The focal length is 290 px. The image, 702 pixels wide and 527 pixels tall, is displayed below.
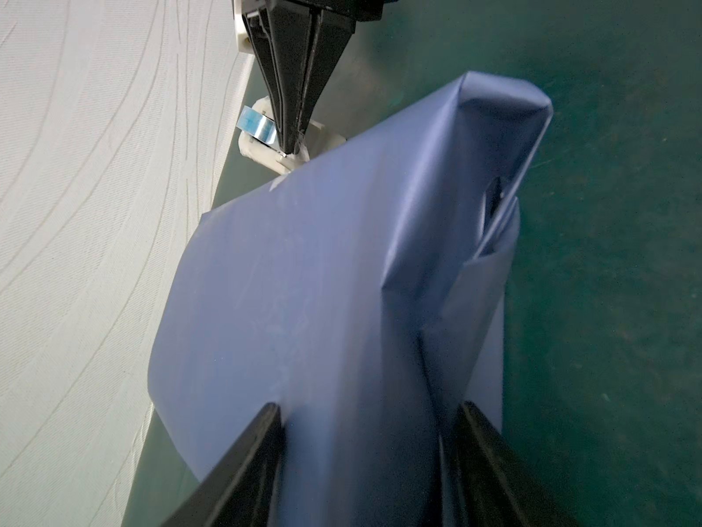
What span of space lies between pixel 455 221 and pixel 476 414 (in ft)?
0.171

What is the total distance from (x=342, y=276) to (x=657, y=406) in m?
0.106

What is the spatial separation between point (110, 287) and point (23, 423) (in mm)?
154

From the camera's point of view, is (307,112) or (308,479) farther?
(307,112)

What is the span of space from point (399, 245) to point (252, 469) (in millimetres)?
62

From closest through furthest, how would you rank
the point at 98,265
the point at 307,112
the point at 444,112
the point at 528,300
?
the point at 444,112 < the point at 528,300 < the point at 307,112 < the point at 98,265

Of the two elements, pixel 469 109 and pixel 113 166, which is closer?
pixel 469 109

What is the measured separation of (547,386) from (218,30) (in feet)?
2.139

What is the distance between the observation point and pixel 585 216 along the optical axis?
4.45 inches

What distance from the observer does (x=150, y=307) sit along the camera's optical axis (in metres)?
0.434

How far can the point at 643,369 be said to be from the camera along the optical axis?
92 millimetres

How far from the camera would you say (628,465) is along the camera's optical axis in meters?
0.090

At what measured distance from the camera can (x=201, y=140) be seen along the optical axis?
488 millimetres

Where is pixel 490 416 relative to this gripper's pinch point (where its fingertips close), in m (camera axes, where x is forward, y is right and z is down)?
(0.020, 0.051, 0.008)

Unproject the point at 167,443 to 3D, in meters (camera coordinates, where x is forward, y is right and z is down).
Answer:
(0.362, -0.212, 0.195)

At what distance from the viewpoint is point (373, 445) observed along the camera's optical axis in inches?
2.87

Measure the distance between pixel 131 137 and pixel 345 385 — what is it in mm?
501

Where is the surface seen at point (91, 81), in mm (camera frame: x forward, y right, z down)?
(397, -337, -222)

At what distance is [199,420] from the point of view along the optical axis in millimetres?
141

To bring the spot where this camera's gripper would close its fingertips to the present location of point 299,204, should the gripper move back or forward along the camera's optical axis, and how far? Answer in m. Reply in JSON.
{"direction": "forward", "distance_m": 0.025}

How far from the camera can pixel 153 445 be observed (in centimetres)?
39.1

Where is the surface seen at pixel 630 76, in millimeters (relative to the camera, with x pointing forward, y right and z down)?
(112, 115, -72)

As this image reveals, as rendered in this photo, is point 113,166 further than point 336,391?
Yes

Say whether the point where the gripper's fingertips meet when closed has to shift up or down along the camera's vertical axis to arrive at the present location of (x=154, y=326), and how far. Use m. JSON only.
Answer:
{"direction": "down", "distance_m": 0.035}

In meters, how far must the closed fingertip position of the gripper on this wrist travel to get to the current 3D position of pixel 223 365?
0.071

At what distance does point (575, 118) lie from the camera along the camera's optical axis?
0.406 ft

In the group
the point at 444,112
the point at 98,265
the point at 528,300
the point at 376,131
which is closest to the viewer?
the point at 444,112
